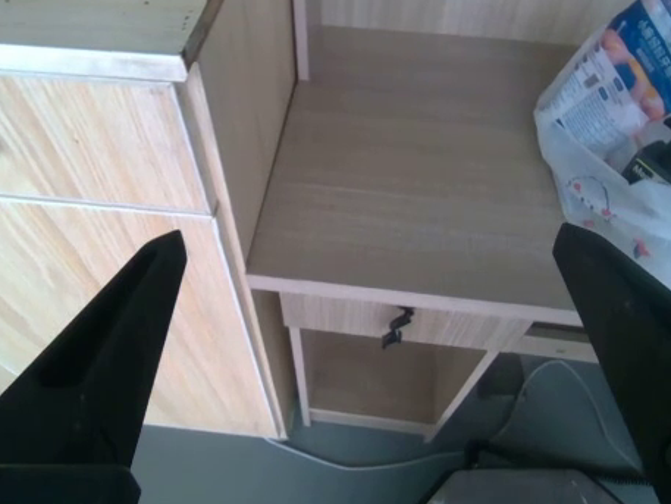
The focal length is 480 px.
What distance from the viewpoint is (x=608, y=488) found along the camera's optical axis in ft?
3.467

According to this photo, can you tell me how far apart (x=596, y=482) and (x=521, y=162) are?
81.5cm

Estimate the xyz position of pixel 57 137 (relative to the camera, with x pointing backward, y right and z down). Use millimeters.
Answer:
(-355, -203, -83)

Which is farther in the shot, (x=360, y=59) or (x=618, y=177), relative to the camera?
(x=360, y=59)

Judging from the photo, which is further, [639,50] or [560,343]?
[560,343]

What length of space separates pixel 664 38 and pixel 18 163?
62.3cm

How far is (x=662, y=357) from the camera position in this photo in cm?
9.2

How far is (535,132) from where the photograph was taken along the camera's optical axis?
0.656 m

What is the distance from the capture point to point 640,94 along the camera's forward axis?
530 millimetres

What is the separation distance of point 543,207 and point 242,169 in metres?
0.350

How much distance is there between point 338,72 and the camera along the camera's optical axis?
717 millimetres

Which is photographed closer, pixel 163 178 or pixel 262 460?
pixel 163 178

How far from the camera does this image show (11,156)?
378 mm

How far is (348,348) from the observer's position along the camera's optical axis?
1101 millimetres

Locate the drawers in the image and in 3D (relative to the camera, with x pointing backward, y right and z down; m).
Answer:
(15, 138), at (-0.361, -0.239, -0.084)

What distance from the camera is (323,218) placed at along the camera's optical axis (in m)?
0.558

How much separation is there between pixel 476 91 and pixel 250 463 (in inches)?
34.05

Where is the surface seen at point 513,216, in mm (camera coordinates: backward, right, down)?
(-571, 202, -39)
